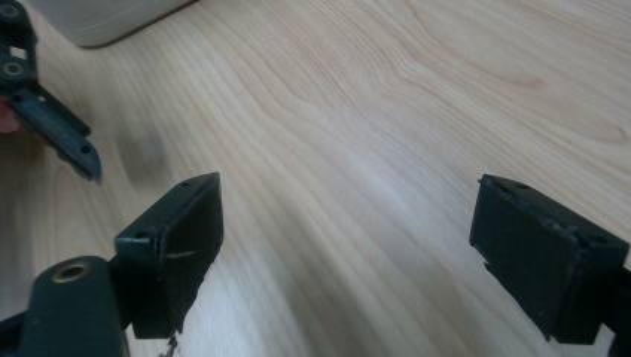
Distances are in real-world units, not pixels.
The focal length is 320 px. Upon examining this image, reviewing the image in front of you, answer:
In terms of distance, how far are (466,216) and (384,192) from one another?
0.110ft

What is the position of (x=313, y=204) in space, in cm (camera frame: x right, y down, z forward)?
(0.0, 1.1, 14.1)

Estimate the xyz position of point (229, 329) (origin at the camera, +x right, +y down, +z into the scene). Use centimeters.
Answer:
(-3.1, 5.6, 12.0)

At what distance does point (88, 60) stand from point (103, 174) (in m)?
0.103

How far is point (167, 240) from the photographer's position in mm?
66

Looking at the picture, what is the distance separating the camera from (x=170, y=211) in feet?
0.236

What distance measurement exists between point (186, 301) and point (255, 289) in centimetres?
5.5

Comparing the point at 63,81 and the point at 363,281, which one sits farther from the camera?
the point at 63,81

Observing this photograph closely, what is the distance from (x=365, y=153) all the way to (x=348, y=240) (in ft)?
0.139

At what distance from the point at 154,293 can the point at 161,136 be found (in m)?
0.128

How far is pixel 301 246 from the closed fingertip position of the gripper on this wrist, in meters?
0.031

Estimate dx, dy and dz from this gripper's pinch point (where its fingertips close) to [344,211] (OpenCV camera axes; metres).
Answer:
(0.004, 0.006, 0.025)

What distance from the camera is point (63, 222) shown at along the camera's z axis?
15.4 centimetres

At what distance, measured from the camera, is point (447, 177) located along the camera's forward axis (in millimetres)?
139

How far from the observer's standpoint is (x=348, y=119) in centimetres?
16.2

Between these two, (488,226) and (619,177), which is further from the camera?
(619,177)

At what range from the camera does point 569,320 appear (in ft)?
0.217

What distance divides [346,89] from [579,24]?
13.1cm

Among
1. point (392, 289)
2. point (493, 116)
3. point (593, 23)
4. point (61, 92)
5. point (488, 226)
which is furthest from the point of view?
point (61, 92)

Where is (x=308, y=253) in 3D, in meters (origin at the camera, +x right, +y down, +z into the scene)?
(-0.002, 0.030, 0.130)

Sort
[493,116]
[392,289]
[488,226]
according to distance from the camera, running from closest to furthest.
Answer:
1. [488,226]
2. [392,289]
3. [493,116]

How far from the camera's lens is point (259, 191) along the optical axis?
14.8cm

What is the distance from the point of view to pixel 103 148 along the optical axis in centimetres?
17.5

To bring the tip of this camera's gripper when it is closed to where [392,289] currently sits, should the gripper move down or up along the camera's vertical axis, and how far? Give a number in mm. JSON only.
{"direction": "down", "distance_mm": 32}

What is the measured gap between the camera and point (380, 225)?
132 mm

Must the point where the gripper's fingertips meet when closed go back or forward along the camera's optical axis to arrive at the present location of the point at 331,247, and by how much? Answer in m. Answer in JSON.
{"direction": "forward", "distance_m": 0.018}
